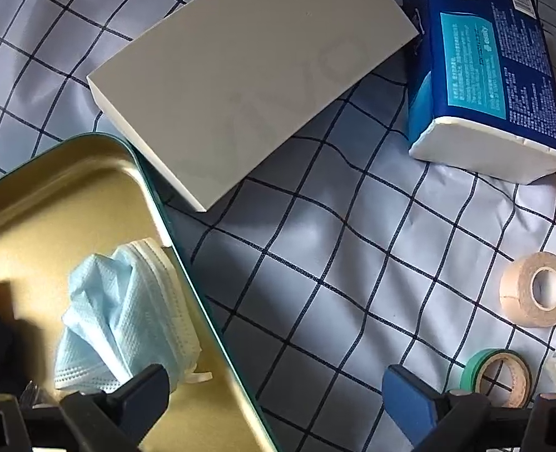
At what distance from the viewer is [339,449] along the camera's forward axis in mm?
209

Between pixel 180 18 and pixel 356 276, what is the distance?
0.17 meters

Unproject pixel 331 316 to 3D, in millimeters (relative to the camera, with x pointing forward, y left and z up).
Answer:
(229, -30, -50)

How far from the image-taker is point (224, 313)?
233 millimetres

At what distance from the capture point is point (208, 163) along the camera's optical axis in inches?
7.91

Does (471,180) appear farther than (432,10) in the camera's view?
Yes

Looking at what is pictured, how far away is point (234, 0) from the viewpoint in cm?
20.1

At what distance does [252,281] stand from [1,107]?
209 mm

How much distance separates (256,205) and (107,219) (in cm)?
9.3

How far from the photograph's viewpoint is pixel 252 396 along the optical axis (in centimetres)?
18.2

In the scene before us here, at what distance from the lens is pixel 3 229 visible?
0.24m

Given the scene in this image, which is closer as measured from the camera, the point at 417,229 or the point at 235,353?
the point at 235,353

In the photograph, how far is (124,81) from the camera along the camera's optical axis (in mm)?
185

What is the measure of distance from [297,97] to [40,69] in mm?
172

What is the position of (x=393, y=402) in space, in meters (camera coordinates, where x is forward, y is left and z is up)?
(0.122, -0.038, -0.057)

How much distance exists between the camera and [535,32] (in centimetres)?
23.0

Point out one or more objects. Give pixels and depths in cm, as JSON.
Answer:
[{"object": "blue tissue pack", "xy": [485, 63], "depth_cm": 21.5}, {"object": "light blue face mask", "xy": [124, 314], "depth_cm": 18.4}, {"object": "green tape roll", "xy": [500, 377], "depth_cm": 23.3}, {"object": "gold metal tray", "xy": [46, 215], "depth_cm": 24.3}, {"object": "beige tape roll", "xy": [534, 290], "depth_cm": 23.0}, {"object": "white box", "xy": [252, 58], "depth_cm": 20.6}]
